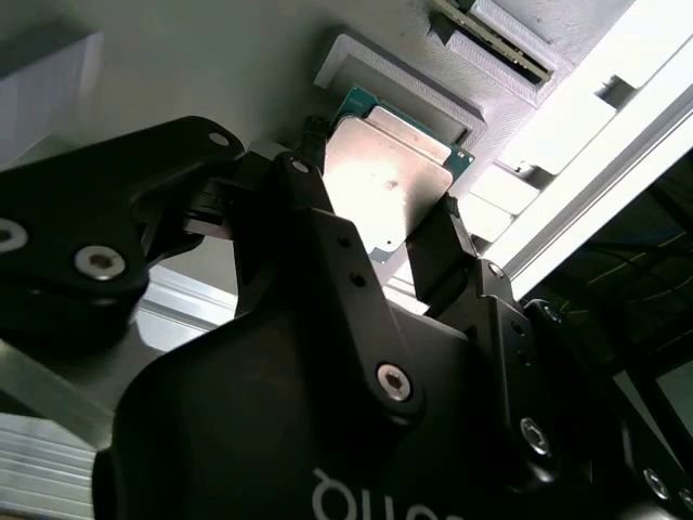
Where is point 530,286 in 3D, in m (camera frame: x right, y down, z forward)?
(0.093, 0.014, 0.214)

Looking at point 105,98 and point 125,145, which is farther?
point 105,98

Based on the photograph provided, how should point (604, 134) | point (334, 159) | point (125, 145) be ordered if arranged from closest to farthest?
point (125, 145) < point (334, 159) < point (604, 134)

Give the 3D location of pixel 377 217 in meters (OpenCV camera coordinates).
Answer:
(0.012, -0.015, 0.154)

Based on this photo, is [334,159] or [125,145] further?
[334,159]

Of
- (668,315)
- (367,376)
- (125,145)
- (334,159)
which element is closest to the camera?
(367,376)

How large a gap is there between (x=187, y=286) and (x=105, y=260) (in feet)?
0.55

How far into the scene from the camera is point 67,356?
0.06 meters

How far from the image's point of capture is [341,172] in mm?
143

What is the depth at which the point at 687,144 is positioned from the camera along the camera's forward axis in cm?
16.4

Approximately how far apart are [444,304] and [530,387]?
49 mm

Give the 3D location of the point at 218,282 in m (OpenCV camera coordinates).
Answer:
(-0.062, 0.012, 0.213)

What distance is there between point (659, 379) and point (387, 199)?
48.84 inches

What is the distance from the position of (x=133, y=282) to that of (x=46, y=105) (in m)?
0.10

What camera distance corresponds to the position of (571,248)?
0.20 metres

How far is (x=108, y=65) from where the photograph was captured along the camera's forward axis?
0.15 m

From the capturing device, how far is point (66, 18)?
0.14m

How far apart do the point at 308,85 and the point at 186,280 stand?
0.12 m

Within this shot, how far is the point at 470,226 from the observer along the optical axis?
194mm

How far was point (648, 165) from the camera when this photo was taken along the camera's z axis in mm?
170

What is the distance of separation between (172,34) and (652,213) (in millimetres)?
1291

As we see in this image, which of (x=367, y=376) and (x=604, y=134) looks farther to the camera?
(x=604, y=134)

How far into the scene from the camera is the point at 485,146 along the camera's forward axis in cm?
16.2
